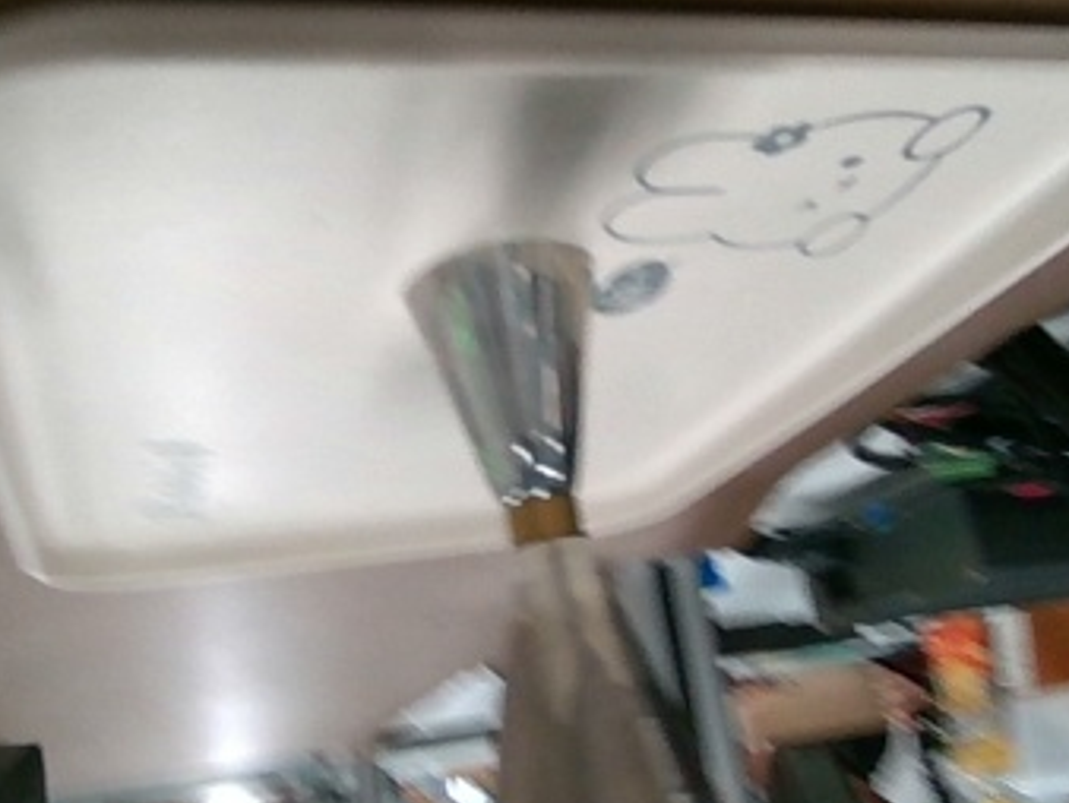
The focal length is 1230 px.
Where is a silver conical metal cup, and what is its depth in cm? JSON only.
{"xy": [498, 311], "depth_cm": 24.6}
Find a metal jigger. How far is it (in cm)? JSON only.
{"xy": [596, 785], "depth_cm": 20.4}
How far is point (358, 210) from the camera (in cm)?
21.5
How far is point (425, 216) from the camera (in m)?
0.222
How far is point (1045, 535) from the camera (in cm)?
51.9
